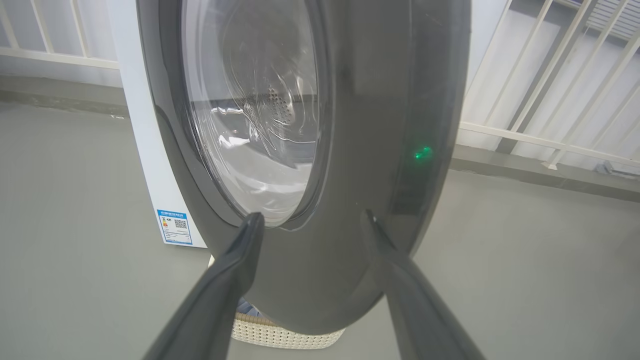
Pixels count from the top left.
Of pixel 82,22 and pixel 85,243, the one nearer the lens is pixel 85,243.
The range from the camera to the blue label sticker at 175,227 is 565 mm.
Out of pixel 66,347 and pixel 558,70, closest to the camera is pixel 66,347.
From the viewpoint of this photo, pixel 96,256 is 548 mm away.
